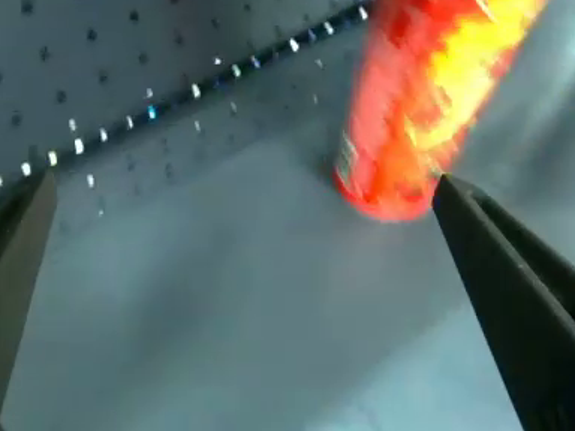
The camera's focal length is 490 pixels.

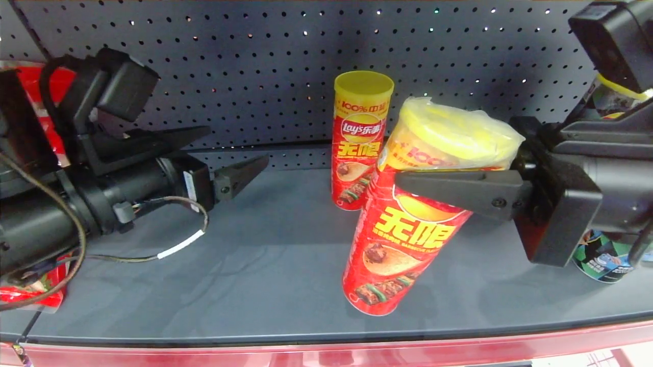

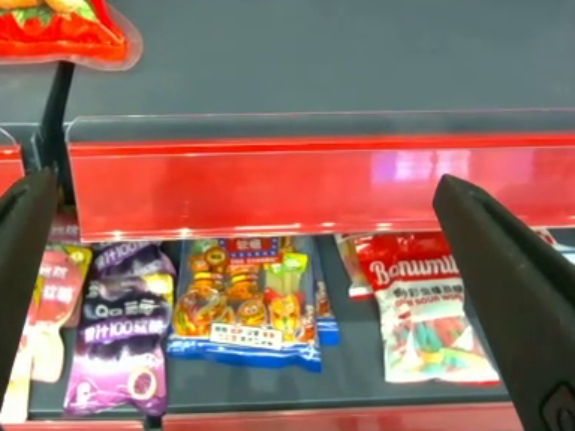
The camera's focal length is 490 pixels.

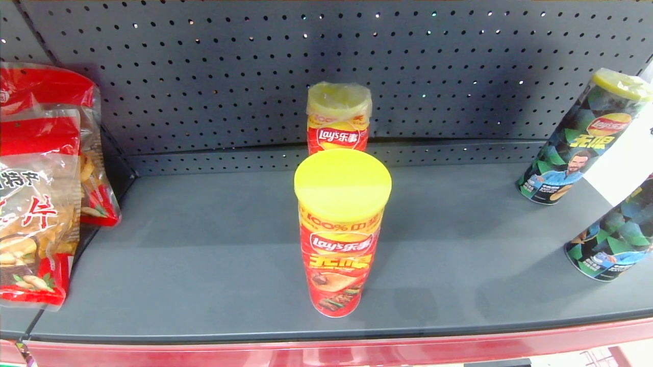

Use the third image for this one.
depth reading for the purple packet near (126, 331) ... 48.6 cm.
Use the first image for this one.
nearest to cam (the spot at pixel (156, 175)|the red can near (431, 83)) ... The red can near (431, 83).
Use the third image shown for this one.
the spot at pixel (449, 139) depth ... 18.7 cm.
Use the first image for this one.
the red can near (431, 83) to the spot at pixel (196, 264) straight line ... 13.8 cm.
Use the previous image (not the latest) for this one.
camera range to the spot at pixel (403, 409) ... 49.9 cm.
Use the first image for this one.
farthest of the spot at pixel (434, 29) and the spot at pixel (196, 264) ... The spot at pixel (196, 264).
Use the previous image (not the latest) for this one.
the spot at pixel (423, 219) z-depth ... 20.0 cm.
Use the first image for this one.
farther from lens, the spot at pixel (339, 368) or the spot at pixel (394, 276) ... The spot at pixel (394, 276).
